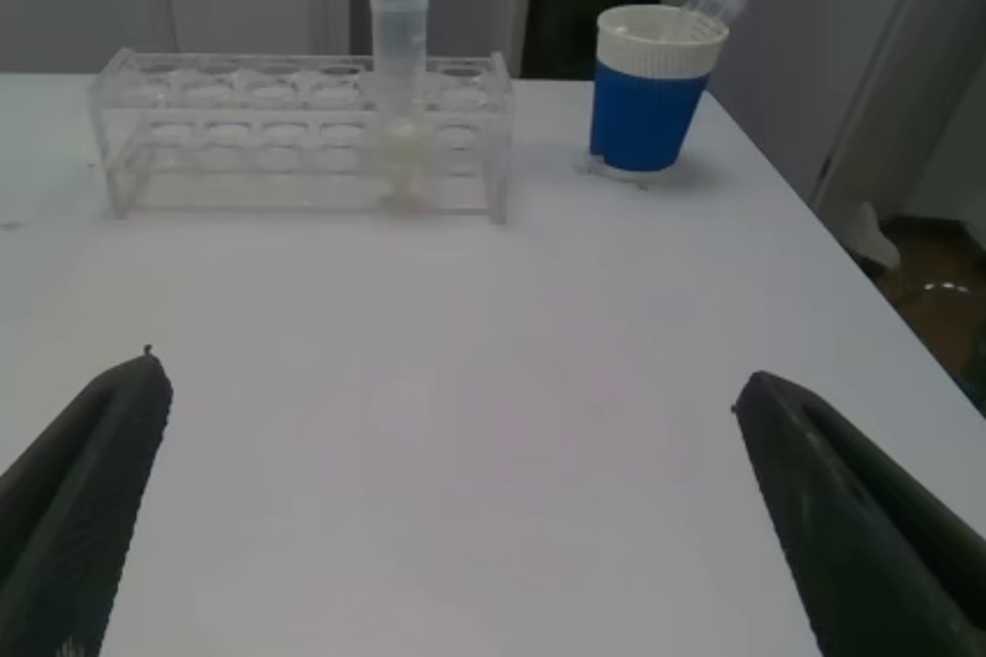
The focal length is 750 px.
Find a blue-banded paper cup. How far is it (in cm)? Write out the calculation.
Location: (656, 68)
Edges: (596, 89), (700, 96)
Span in the image = √((700 − 596)² + (96 − 89)²) = 104 px
True span ≈ 6.2 cm
Depth = focal length × true span / span in the image = 750 × 6.2 / 104 = 44.7 cm
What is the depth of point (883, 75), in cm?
137.1
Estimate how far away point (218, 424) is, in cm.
32.2
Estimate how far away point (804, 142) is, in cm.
148.5
